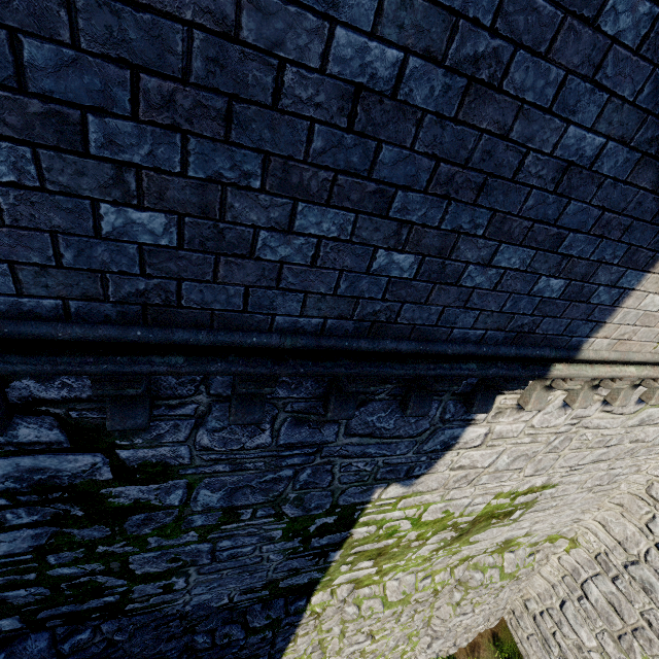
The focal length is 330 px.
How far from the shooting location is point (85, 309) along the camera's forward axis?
1.83 metres

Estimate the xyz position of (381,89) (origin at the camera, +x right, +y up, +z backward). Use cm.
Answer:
(25, 116, -159)

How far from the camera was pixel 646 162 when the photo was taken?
2.26 m

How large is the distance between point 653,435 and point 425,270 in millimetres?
8710

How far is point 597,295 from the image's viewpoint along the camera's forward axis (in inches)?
118

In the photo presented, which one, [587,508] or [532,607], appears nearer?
[587,508]

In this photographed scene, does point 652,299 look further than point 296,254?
Yes

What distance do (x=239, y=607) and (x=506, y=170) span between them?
8.72m

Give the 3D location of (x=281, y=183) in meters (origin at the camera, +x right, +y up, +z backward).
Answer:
(-0.25, 0.76, -1.72)

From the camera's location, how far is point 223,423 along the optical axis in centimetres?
341

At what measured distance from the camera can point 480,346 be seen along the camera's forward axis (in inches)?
115

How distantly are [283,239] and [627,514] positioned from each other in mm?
13146

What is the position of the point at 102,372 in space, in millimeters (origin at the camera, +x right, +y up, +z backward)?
(-1498, -282, -2174)

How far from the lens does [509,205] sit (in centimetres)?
217

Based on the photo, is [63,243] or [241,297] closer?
[63,243]

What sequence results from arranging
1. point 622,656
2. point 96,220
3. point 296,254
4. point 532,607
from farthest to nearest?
point 532,607 > point 622,656 > point 296,254 > point 96,220

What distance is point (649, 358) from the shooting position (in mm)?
3877

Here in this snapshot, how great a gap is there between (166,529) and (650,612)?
13.0m

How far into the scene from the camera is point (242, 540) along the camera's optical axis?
16.6 ft

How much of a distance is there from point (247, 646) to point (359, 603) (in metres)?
2.84

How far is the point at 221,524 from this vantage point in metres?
4.62

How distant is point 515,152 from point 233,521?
5.24 meters

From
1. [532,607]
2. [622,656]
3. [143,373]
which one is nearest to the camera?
[143,373]
